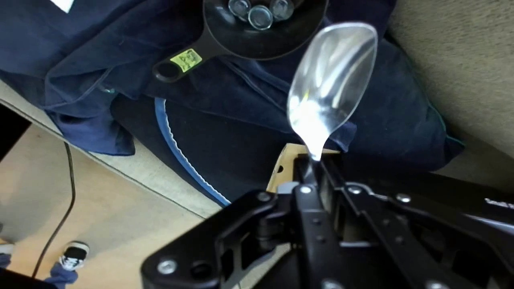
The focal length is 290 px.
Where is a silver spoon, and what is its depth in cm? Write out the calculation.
Location: (331, 76)
Endpoints: (301, 139), (359, 22)
Apparent span = sqrt((359 - 301)**2 + (139 - 22)**2) = 131 px
Real span ~ 6.4 cm
Distance from the camera = focal length * real span / apparent span = 290 * 6.4 / 131 = 14.2 cm
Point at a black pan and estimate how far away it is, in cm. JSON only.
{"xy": [277, 48], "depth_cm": 24.5}
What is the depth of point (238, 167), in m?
0.397
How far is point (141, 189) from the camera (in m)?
1.380
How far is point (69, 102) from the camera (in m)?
0.318
